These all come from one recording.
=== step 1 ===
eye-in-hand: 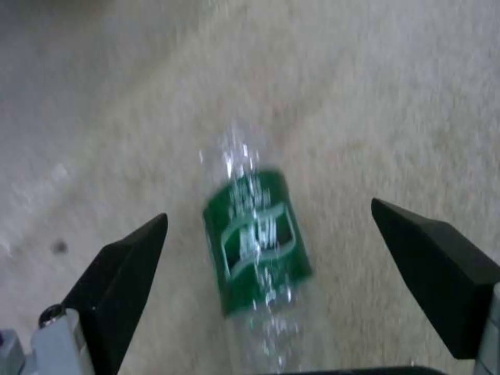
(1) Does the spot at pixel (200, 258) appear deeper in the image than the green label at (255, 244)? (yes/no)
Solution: yes
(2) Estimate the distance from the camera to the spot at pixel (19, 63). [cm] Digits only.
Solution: 27.7
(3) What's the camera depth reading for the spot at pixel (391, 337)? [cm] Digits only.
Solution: 17.2
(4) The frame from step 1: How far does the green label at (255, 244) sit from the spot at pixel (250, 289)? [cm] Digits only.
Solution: 1.7
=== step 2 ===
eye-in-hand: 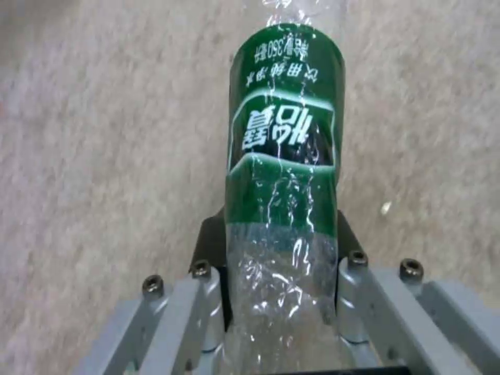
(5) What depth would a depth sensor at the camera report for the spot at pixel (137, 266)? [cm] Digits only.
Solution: 14.6
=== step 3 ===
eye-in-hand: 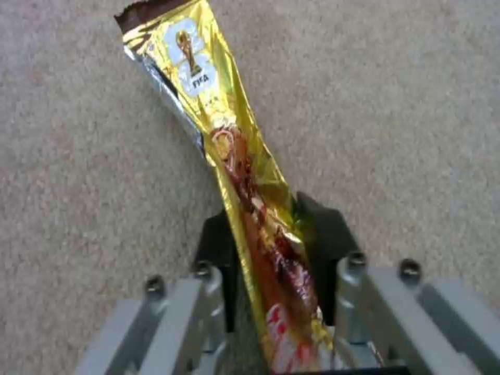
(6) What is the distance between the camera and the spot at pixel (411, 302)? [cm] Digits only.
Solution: 6.5
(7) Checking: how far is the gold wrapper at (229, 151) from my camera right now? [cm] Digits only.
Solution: 12.5
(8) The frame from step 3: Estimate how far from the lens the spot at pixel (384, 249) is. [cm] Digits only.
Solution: 13.7
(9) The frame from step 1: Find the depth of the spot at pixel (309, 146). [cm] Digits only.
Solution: 22.1
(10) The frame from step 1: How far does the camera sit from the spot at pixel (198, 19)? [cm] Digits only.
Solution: 27.7
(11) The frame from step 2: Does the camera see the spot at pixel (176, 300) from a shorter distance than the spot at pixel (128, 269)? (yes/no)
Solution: yes
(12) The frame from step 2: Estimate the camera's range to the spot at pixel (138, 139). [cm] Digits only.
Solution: 16.8
